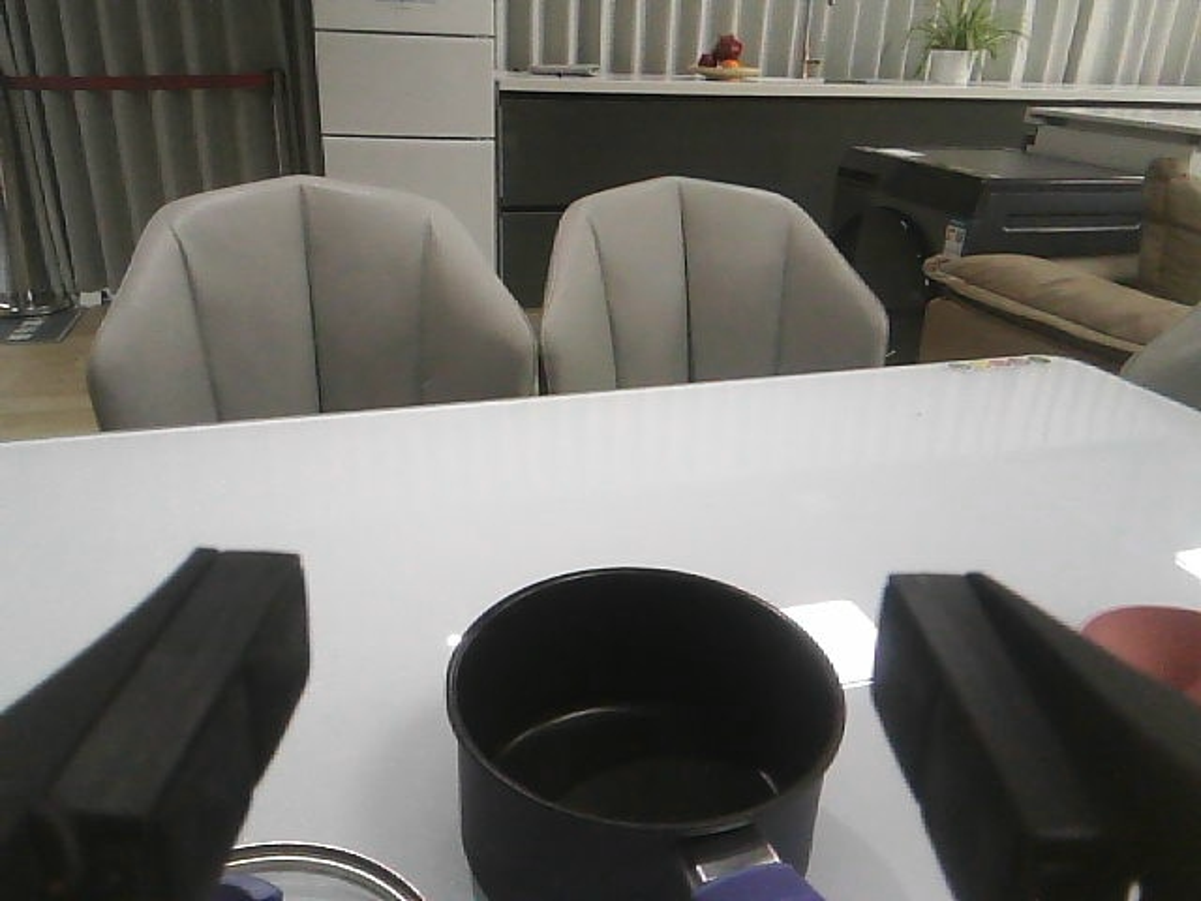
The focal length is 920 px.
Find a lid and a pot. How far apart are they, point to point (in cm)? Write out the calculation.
Lid: at (310, 870), depth ≈ 40.2 cm
Pot: at (648, 714), depth ≈ 49.1 cm
Offset across the image ≈ 15.5 cm
Depth offset = 49.1 − 40.2 = 8.9 cm
Straight-line distance = √(offset across the image² + depth offset²) = √(15.5² + 8.9²) = 17.9 cm
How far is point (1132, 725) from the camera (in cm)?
7.3
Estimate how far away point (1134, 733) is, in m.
0.073
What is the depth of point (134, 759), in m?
0.073
